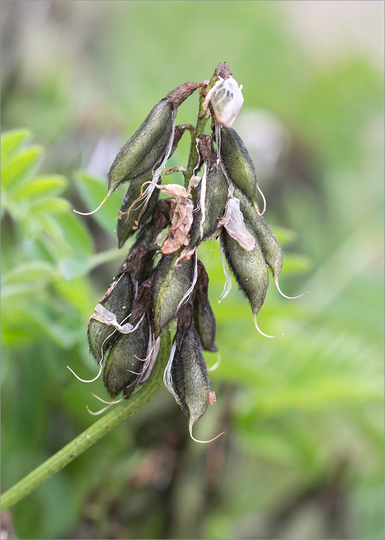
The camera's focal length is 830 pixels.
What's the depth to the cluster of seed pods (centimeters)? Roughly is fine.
12
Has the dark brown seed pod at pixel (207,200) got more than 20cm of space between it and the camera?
Nope.
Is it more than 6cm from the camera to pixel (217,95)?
Yep.
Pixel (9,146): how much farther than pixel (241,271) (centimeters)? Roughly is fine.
6
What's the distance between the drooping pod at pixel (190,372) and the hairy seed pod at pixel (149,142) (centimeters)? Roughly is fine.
3
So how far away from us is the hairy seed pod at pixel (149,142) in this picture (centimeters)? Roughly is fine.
12
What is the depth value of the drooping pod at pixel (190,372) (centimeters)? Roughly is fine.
12
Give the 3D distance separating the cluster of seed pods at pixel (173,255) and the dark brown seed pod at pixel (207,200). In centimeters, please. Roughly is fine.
1
